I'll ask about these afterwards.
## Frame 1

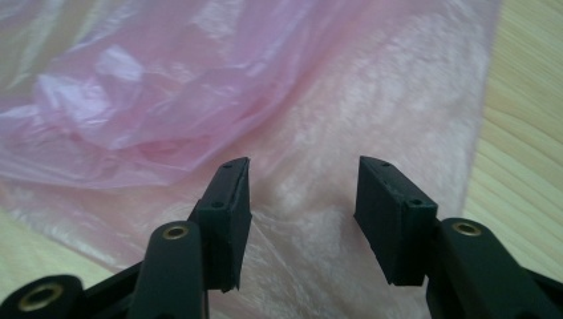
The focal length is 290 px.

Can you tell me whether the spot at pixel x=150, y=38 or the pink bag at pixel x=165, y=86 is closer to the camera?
pink bag at pixel x=165, y=86
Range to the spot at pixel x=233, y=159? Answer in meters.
0.104
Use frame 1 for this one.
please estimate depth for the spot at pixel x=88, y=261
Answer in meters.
0.099
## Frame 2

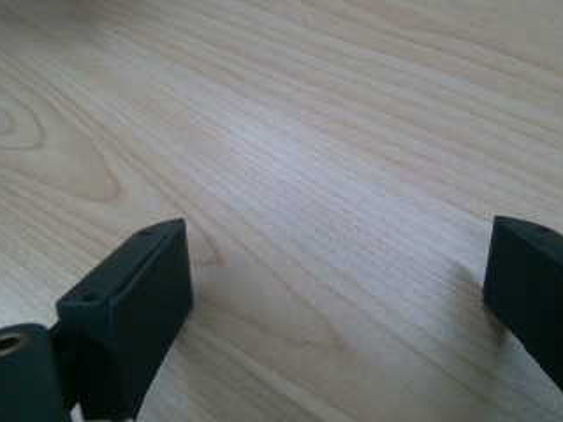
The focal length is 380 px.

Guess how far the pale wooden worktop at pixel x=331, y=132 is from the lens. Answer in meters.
0.128
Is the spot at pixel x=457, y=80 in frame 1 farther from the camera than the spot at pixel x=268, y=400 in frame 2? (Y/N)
Y
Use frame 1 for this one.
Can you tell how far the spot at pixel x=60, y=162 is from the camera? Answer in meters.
0.097
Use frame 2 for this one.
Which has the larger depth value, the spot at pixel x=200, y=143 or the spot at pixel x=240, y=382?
spot at pixel x=200, y=143
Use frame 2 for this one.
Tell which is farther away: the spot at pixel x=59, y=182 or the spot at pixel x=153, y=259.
spot at pixel x=59, y=182
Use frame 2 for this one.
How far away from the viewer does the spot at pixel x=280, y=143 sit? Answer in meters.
0.127
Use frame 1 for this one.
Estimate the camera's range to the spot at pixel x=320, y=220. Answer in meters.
0.109
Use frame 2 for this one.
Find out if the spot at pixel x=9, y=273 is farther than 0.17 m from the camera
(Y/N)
N
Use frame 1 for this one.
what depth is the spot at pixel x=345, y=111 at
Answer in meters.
0.129
